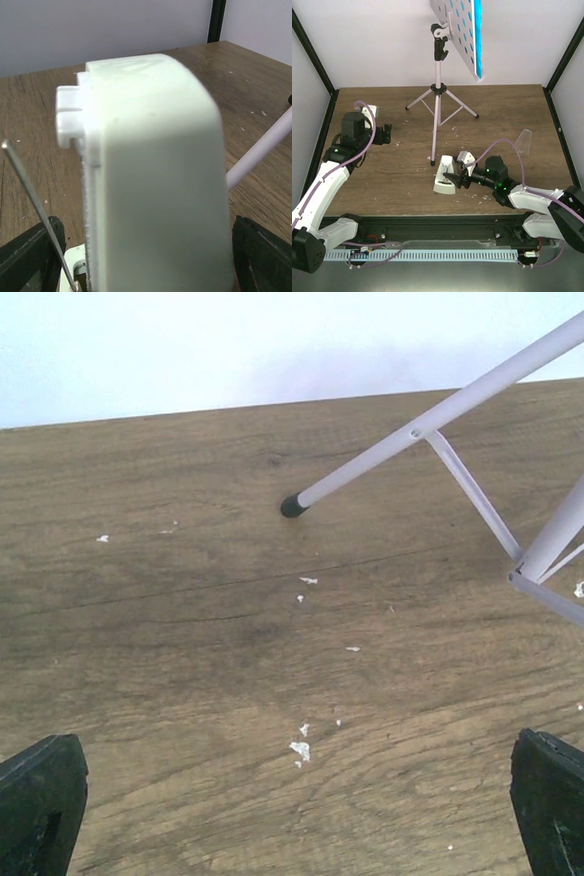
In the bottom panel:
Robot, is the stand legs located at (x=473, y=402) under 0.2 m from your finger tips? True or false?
false

